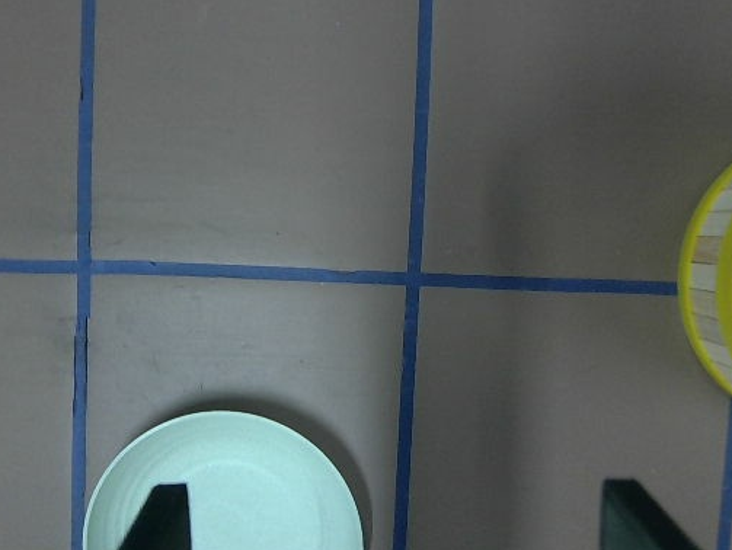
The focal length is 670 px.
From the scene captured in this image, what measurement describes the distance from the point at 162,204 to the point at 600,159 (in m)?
0.32

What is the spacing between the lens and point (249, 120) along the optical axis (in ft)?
1.58

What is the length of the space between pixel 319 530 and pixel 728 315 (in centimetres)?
31.7

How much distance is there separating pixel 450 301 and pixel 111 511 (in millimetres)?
291

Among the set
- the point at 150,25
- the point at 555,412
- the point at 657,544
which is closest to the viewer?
the point at 657,544

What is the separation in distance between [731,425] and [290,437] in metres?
0.32

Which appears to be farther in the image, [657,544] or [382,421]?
[382,421]

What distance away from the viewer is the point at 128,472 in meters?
0.49

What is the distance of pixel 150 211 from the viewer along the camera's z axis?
0.49m

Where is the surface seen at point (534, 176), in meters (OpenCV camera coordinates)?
(0.122, -0.071, 0.490)

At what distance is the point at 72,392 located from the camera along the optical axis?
496 mm

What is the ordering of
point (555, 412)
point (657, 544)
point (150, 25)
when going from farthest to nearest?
1. point (555, 412)
2. point (150, 25)
3. point (657, 544)

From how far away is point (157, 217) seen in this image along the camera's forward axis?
1.595 ft

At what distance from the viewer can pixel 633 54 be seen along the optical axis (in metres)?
0.48

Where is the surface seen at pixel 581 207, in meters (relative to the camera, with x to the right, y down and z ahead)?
(0.156, -0.049, 0.492)

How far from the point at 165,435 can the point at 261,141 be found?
22.2 centimetres

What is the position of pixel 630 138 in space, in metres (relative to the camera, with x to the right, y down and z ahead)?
(0.190, -0.098, 0.488)

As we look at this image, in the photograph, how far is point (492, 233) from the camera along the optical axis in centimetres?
49.3

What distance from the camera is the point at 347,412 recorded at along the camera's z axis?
502 millimetres

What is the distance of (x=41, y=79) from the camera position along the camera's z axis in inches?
18.71

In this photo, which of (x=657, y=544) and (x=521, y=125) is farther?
(x=521, y=125)

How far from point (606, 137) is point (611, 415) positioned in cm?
20.3
